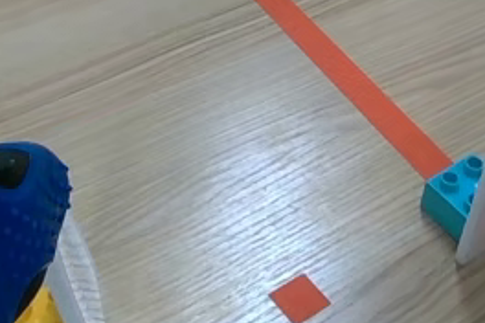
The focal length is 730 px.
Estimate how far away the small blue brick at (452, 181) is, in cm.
35.5
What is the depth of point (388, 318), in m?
0.32
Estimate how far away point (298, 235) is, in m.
0.34
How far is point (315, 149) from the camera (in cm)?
37.7
